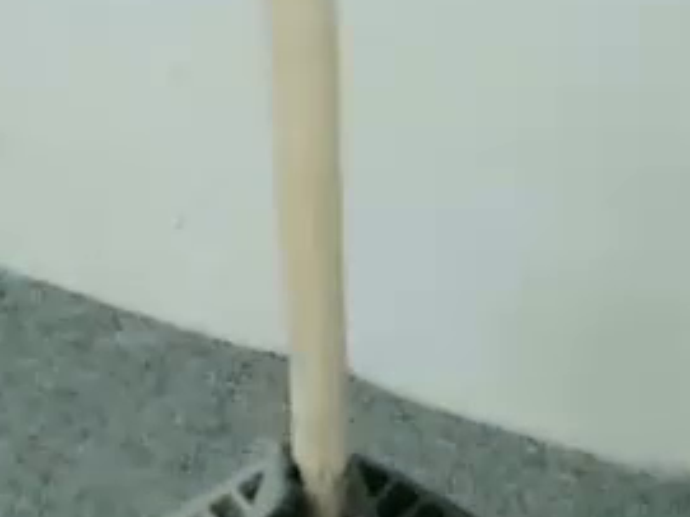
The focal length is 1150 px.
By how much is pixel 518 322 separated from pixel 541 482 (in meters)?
0.066

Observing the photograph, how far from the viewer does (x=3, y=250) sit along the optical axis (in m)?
0.516

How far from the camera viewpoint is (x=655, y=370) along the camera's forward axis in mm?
448

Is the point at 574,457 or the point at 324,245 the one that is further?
the point at 574,457

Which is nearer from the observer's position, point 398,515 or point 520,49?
point 398,515

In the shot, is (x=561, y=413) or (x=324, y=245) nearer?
(x=324, y=245)

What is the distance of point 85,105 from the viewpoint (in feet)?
1.546

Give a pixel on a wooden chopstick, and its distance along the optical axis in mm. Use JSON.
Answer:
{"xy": [301, 64], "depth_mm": 106}

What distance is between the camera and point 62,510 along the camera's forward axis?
0.381 m

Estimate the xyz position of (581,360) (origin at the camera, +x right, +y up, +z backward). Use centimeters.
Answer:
(9.6, -4.1, -45.7)

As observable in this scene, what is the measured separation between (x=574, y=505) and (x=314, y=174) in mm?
337

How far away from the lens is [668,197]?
407mm

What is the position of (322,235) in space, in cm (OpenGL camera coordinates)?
(-0.2, 0.2, -11.6)

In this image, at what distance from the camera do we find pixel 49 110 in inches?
18.85

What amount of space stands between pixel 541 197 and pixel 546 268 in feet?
0.104

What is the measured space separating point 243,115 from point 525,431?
16.7 centimetres

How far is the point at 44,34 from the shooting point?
457mm

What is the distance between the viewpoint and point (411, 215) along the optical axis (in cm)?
44.9
